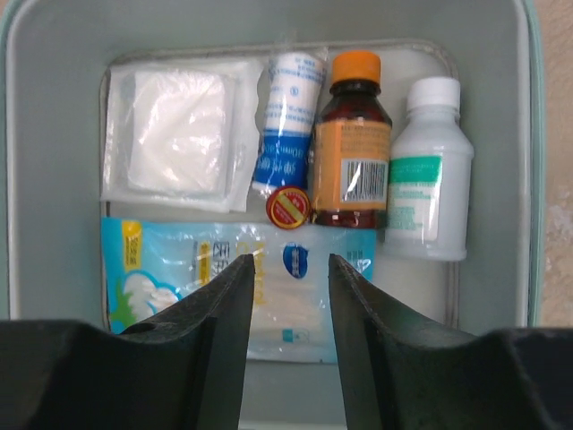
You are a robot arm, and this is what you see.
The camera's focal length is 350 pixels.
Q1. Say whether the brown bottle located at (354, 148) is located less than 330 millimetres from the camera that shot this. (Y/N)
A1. Y

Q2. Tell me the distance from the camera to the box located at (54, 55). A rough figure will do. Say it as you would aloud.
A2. one hundred eighty-five millimetres

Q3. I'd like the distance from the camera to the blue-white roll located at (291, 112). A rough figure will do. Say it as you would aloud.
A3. two hundred four millimetres

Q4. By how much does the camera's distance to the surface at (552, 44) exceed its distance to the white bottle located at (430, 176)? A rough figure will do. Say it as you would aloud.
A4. forty millimetres

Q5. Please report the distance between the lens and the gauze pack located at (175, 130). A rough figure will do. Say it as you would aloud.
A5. two hundred twenty-two millimetres

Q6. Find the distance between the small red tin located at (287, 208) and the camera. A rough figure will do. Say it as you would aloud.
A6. two hundred three millimetres

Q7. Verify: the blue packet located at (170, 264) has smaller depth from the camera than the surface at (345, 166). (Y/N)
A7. N

